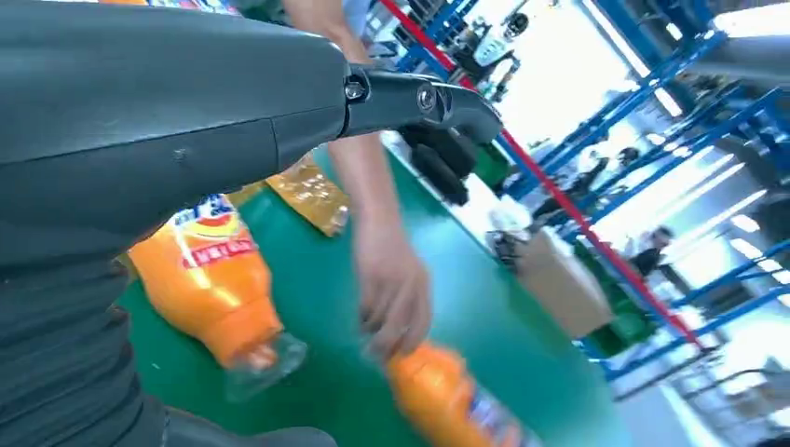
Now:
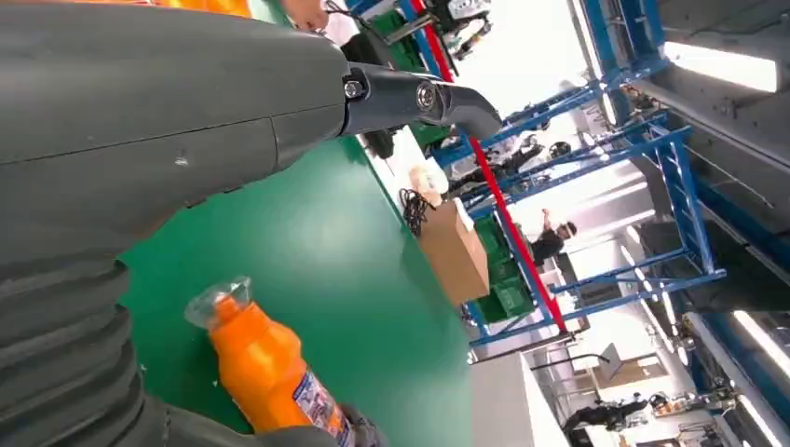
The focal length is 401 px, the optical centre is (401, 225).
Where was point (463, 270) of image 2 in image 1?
[575, 300]
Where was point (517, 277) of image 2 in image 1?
[626, 299]
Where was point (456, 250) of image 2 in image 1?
[560, 279]
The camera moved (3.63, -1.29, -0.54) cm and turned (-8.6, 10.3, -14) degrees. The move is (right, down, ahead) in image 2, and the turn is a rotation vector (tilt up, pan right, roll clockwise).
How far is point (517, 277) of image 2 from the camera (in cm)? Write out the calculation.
In image 1: (626, 299)
Lens distortion: small
Corrected for the turn = (626, 299) rotated by (8.6, -10.3, 14) degrees = (521, 274)
Shift in x = 521 − 517 = 4 px, too small to triangulate
Depth by eye ≈ 278.8 cm
